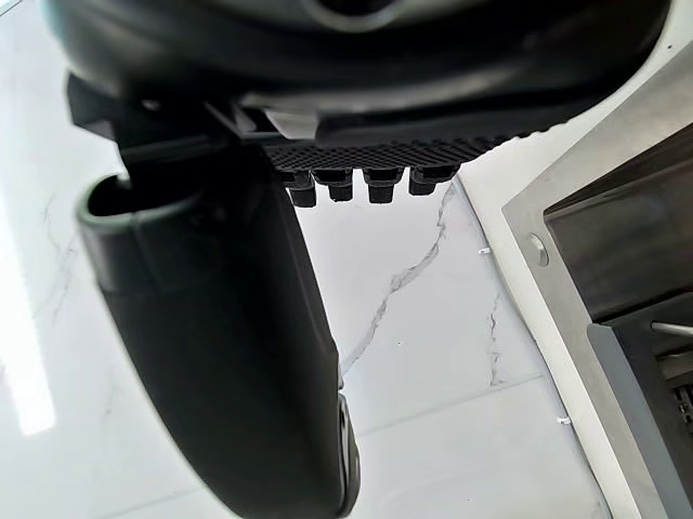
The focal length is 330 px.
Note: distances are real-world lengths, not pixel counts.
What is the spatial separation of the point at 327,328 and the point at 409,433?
1.218 feet

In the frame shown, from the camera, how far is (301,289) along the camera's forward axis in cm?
6.0

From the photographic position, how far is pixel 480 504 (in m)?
0.370

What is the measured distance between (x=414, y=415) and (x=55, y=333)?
19.36 inches

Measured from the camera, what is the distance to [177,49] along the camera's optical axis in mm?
40

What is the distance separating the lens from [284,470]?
0.199 ft

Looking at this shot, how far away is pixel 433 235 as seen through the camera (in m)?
0.444

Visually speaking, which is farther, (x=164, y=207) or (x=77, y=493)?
(x=77, y=493)

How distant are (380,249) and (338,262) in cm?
6.2

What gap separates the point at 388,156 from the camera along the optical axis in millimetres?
79

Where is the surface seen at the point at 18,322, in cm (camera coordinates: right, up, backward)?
(-47.3, -8.1, -46.3)

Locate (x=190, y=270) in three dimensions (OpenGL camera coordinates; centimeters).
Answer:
(-2.1, -0.1, -4.3)

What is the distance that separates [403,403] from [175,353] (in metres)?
0.400

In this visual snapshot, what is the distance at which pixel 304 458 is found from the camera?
0.204 feet

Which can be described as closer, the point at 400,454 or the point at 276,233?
the point at 276,233

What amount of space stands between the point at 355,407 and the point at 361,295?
140mm

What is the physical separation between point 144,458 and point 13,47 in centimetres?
76.6

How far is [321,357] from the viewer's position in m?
0.066

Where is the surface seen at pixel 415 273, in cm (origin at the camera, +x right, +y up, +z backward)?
(8.5, -1.0, -43.6)

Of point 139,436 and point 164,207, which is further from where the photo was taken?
point 139,436

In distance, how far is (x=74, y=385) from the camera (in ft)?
1.414
